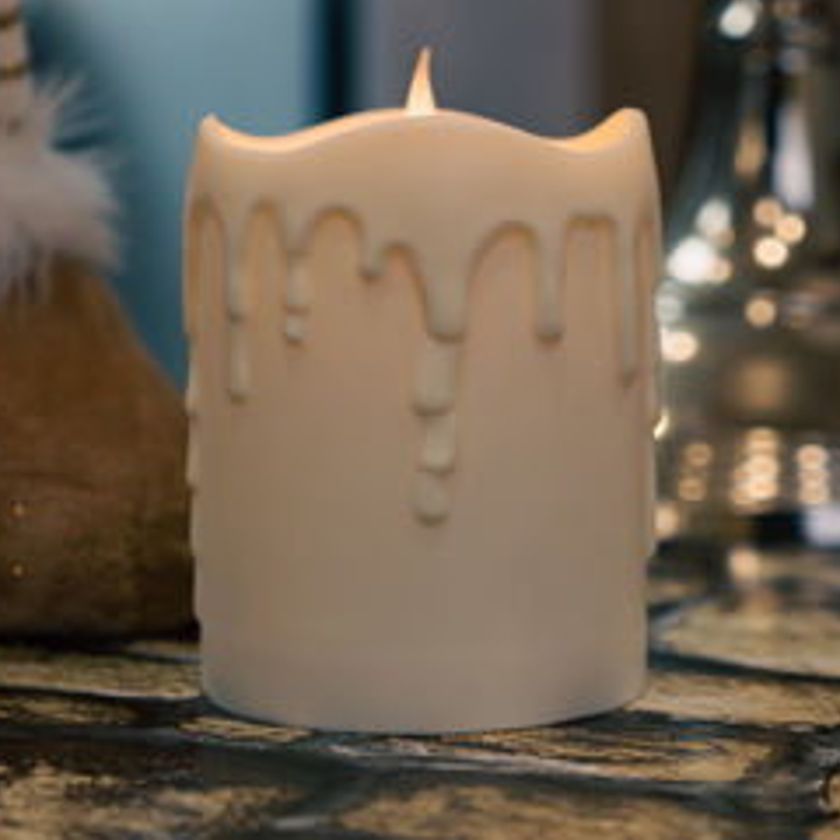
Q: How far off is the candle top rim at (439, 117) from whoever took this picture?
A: about 46.9 cm
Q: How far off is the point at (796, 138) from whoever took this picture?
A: about 69.0 cm
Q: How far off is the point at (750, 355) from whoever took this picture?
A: about 66.9 cm
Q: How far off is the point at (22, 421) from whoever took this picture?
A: about 52.9 cm
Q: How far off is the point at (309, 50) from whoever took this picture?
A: about 82.0 cm
